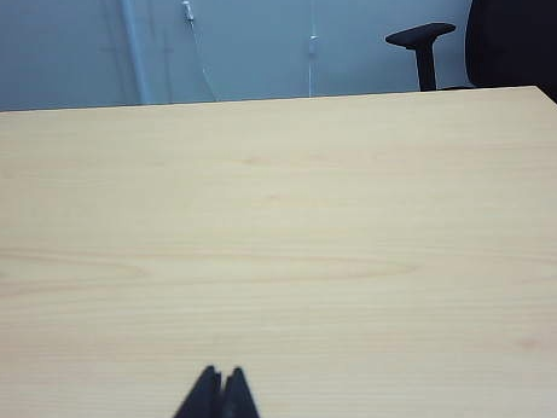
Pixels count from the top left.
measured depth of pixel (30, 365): 33.1 cm
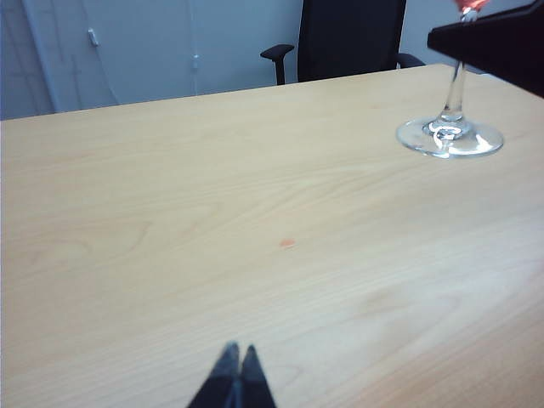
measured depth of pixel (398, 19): 159.5 cm
